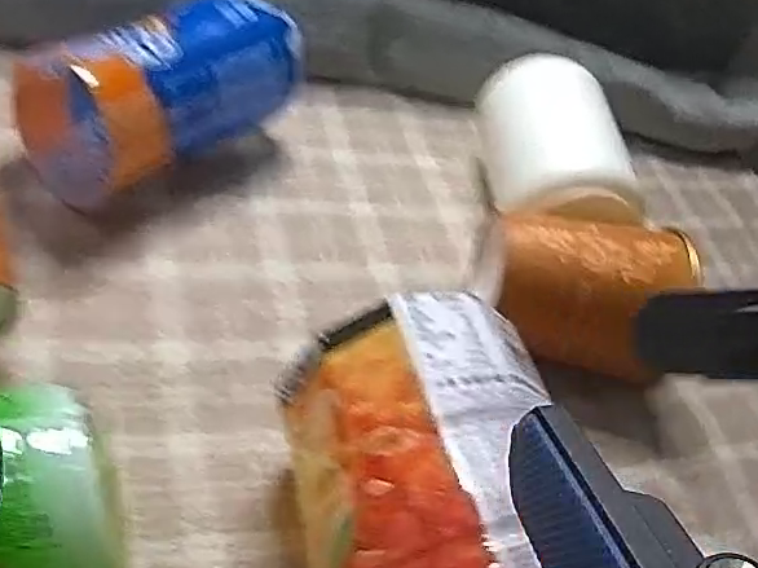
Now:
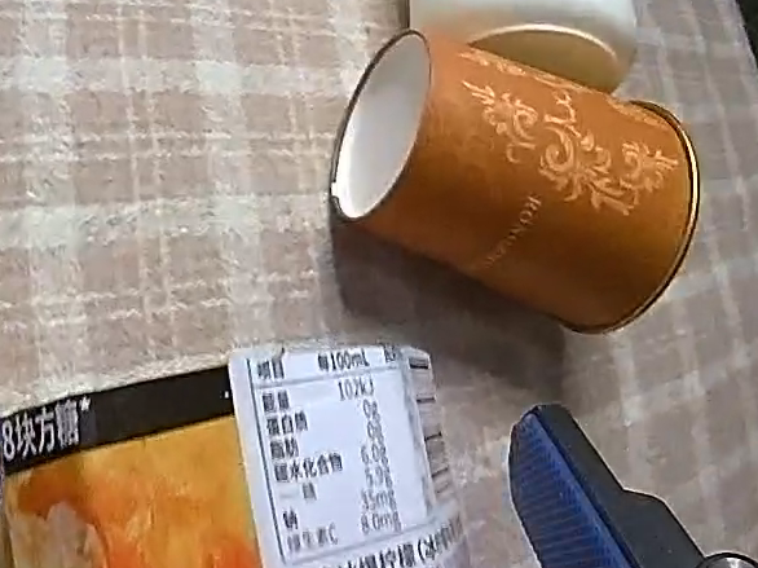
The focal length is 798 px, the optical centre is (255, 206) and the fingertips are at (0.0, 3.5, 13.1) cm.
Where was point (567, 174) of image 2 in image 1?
[602, 265]
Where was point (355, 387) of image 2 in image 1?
[454, 307]
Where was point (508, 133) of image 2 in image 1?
[558, 247]
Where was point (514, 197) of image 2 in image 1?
[571, 284]
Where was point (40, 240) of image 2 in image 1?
[291, 354]
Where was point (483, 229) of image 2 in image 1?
[558, 312]
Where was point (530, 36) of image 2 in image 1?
[567, 205]
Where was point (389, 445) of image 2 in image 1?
[479, 332]
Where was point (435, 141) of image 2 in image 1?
[515, 261]
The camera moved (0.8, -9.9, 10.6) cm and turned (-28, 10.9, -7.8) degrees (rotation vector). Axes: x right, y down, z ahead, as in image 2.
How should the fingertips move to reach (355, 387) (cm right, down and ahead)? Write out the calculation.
Same point in image 1: (454, 307)
Lens distortion: small
Corrected for the turn = (454, 307) rotated by (28, -10.9, 7.8) degrees = (314, -77)
Parallax in y = -77 - 387 = -464 px
Pixels from centre = -77 - 206 = -283 px
Depth = (focal length · move down - pixels from centre · move ahead) / parallax = (798 · (-9.9) - (-283) · 10.6) / (-464) = (-7900.2 - (-2999.8)) / (-464) = -4900.4 / (-464) = 10.6 cm
Right of the camera = (x - centre x) · depth / focal length = (355 - 255) · 10.6 / 798 = 1.3 cm
Down from the camera = (y - centre y) · depth / focal length = (387 - 206) · 10.6 / 798 = 2.4 cm
From the fingertips = (right, down, depth) - fingertips = (1.3, 2.4, 10.6) - (0.0, 3.5, 13.1) = (1.3, -1.1, -2.5) cm
Between the fingers? maybe
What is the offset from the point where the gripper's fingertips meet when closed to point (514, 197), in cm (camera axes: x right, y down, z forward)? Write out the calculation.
Same point in image 1: (571, 284)
Lens distortion: large, but it has little effect on this depth
Corrected for the turn = (571, 284) rotated by (28, -10.9, 7.8) degrees = (431, -82)
Parallax in y = -82 - 197 = -279 px
Pixels from centre = -82 - 206 = -288 px
Depth = (focal length · move down - pixels from centre · move ahead) / parallax = (798 · (-9.9) - (-288) · 10.6) / (-279) = (-7900.2 - (-3052.8)) / (-279) = -4847.4 / (-279) = 17.4 cm
Right of the camera ≈ 5.8 cm
Down from the camera ≈ -0.2 cm
From the fingertips = (right, down, depth) - fingertips = (5.8, -0.2, 17.4) - (0.0, 3.5, 13.1) = (5.8, -3.7, 4.3) cm
Between the fingers? no
